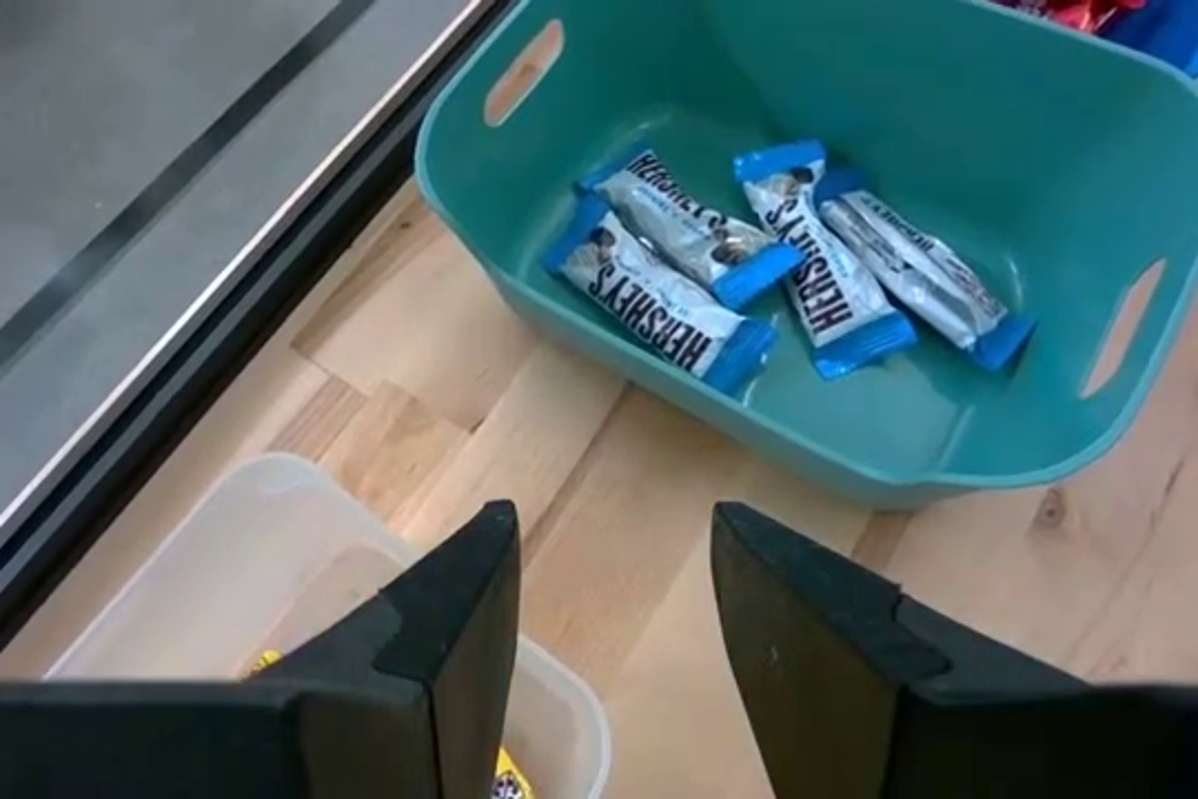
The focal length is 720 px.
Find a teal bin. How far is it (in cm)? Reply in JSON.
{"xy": [1030, 136], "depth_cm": 23.0}
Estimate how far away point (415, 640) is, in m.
0.065
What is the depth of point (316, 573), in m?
0.250
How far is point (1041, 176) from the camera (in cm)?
23.6
